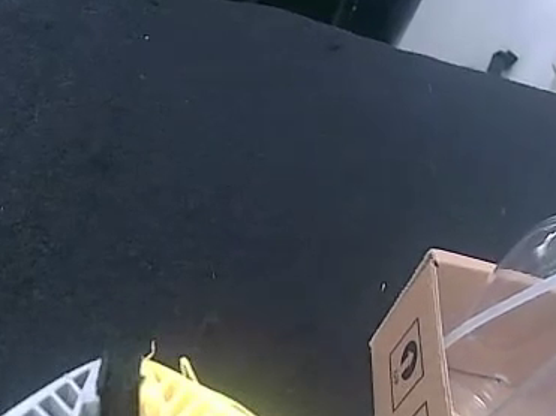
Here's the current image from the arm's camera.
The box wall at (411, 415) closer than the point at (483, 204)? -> yes
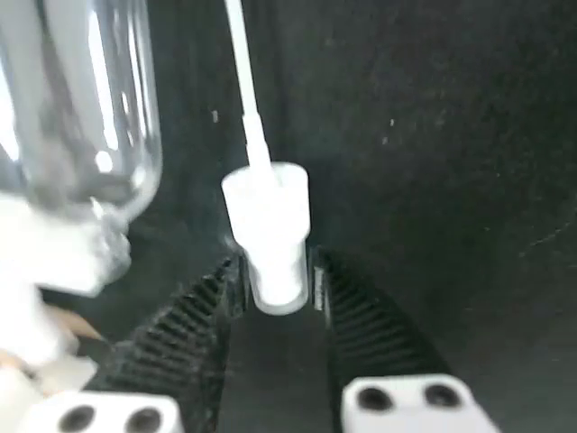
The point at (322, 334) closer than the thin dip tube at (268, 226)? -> no
